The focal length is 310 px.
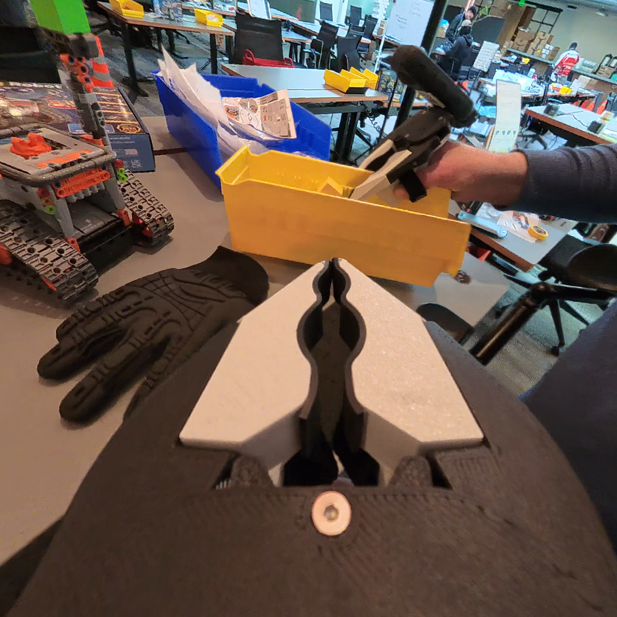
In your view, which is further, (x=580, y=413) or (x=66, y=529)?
(x=580, y=413)

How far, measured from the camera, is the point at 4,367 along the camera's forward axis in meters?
0.283

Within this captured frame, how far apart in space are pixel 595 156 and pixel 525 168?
91 millimetres

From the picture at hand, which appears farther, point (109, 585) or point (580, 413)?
point (580, 413)

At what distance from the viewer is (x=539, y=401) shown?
0.356m

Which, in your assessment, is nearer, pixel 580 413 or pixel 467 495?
pixel 467 495

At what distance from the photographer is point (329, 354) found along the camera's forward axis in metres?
0.310

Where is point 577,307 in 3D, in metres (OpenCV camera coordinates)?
(1.983, -0.019, 2.139)

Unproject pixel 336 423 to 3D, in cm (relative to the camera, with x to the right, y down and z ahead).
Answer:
(2.5, 9.2, 26.0)

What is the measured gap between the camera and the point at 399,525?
0.048m

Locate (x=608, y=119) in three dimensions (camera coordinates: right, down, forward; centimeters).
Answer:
(194.8, -123.0, 181.4)

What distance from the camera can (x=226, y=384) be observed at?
0.078 m

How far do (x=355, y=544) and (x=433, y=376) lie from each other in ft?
0.136

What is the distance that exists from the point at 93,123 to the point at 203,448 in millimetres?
386

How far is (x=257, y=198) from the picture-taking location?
0.346 metres

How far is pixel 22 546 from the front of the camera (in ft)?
0.693

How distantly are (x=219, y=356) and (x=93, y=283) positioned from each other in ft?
1.036

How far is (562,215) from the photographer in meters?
0.408

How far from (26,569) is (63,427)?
0.089 m

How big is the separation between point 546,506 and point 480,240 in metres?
1.737

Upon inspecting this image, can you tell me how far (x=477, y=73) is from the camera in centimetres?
425.5
